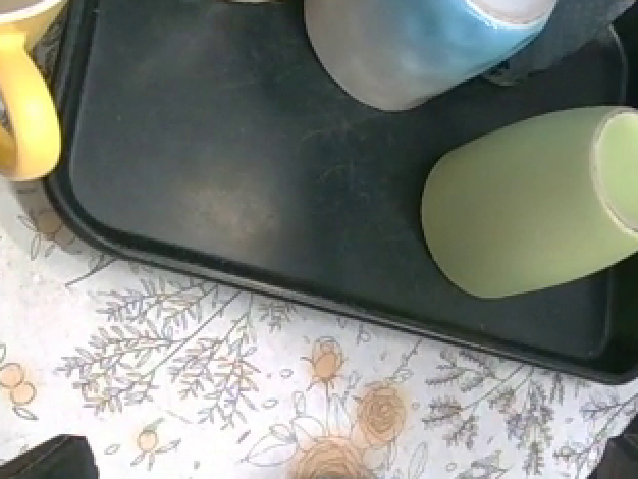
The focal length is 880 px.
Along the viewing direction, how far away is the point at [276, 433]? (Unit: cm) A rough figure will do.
It's about 38 cm away.
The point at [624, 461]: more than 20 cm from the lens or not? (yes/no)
No.
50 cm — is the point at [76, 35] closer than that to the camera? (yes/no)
Yes.
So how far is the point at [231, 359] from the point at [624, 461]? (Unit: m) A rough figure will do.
Roughly 0.26 m.
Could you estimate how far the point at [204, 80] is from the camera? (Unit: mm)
393 mm from the camera.
